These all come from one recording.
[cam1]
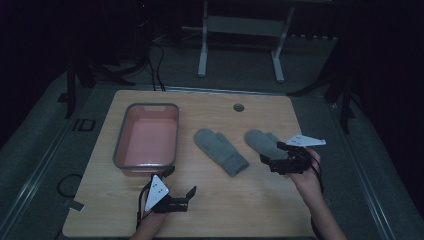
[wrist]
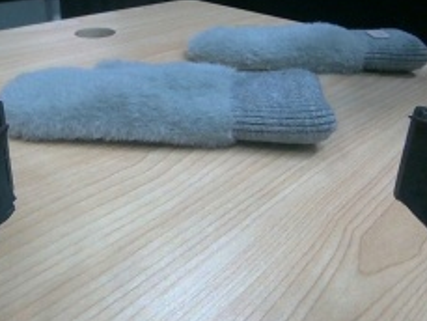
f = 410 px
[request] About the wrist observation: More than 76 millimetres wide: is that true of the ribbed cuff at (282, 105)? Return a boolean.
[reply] false
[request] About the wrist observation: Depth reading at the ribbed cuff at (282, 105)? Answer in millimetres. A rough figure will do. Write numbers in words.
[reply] two hundred forty-four millimetres
